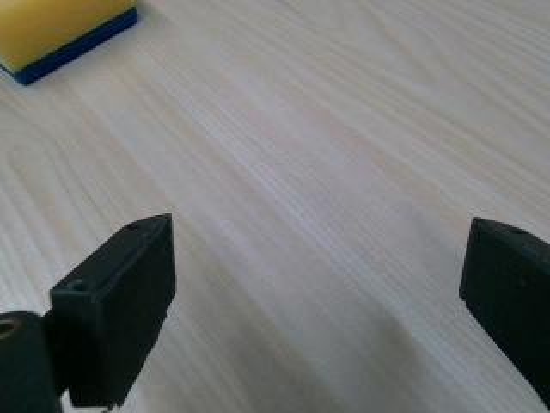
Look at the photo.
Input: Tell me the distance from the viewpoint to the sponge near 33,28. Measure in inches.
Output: Roughly 6 in from the viewpoint.
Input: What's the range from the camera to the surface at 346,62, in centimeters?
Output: I'd say 18 cm.
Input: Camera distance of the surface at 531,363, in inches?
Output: The surface at 531,363 sits about 3 in away.
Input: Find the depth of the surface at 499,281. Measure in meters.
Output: Looks like 0.08 m.
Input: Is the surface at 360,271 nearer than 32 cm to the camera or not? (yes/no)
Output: Yes.
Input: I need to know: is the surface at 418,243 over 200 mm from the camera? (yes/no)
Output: No.
